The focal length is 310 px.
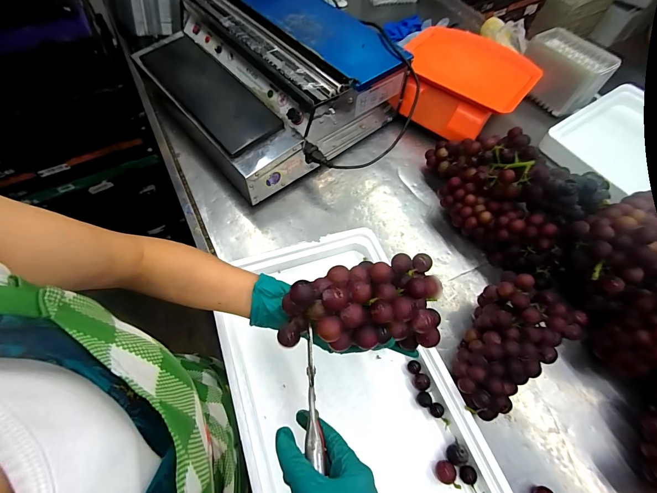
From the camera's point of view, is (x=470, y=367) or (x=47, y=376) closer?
(x=47, y=376)

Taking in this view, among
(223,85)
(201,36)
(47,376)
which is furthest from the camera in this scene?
(201,36)

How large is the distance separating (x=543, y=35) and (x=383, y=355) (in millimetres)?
972

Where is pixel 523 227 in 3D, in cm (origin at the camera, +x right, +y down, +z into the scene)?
(34.7, -3.4, 55.1)

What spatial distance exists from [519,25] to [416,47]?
17.13 inches

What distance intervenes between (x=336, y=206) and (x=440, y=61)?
1.424 feet

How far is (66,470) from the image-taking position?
0.146 meters

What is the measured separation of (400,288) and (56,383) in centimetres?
29.2

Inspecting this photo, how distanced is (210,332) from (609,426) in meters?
1.286

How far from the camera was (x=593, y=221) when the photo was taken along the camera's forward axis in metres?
0.495

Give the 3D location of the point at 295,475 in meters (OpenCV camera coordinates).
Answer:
(-0.024, 0.169, 0.229)

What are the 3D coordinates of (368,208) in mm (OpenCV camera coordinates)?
(89, -85, 686)

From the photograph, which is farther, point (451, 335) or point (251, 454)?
point (451, 335)

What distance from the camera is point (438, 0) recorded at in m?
1.201

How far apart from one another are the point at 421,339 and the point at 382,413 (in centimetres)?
19.6

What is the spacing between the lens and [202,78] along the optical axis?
2.332 ft

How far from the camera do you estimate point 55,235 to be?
230 mm

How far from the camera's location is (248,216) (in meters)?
0.667

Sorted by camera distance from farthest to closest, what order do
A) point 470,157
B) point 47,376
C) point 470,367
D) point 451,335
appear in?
point 470,157
point 451,335
point 470,367
point 47,376

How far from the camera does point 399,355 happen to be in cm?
51.7

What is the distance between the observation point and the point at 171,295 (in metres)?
0.346

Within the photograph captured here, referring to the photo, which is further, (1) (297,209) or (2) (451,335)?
(1) (297,209)

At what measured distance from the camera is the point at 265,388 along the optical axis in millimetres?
464
